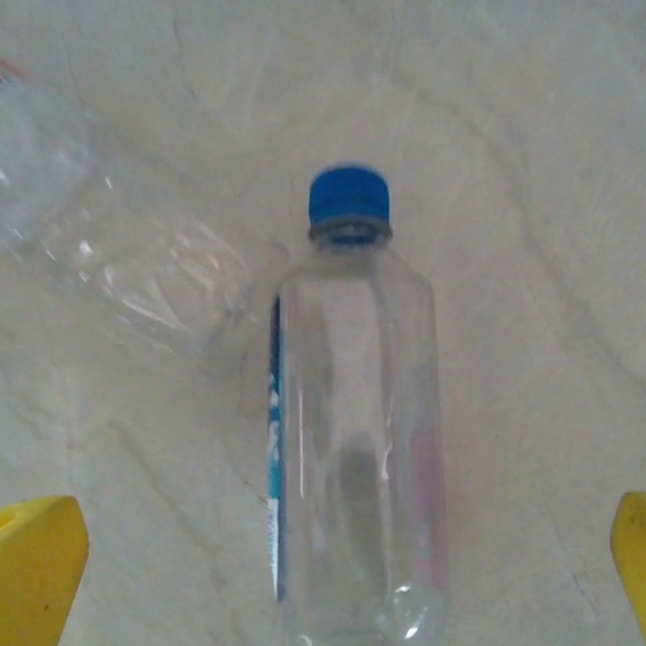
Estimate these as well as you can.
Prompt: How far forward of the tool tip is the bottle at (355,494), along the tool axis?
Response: The bottle at (355,494): 4.7 cm.

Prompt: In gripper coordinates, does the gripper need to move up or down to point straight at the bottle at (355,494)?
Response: Move the gripper down.

